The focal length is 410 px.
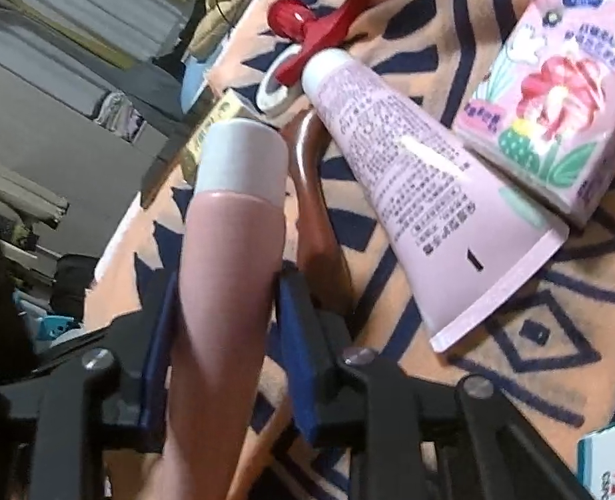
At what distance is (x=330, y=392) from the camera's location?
8.0 cm

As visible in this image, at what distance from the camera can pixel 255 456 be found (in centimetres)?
15.5

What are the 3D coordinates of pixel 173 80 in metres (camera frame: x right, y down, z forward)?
(-0.684, -0.878, 1.918)

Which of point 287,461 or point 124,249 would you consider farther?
point 124,249

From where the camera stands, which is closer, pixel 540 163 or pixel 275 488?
pixel 540 163

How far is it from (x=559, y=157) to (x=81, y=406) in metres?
0.117

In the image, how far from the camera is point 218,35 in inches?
36.92

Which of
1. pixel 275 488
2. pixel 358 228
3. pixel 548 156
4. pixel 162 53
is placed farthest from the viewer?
pixel 162 53

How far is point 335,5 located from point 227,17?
78.3 cm

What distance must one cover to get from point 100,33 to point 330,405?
2588 millimetres

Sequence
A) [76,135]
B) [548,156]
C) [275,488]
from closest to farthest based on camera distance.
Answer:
1. [548,156]
2. [275,488]
3. [76,135]

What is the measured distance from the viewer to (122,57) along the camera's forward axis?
2037 mm

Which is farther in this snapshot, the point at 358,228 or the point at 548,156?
the point at 358,228

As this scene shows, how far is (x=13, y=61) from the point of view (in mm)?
1731

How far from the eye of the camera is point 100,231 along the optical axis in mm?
1988

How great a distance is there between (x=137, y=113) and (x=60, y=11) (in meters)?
0.866

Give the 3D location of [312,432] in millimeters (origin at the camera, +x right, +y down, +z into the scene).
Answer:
(2, 36, 75)

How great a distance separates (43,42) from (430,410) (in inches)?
102.51

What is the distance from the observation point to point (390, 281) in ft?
0.488

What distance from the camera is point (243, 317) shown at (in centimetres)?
10.8

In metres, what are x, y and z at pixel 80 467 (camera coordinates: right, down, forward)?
(-0.032, 0.035, 0.050)

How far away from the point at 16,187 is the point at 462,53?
150.3 centimetres

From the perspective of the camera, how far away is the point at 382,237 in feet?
0.528
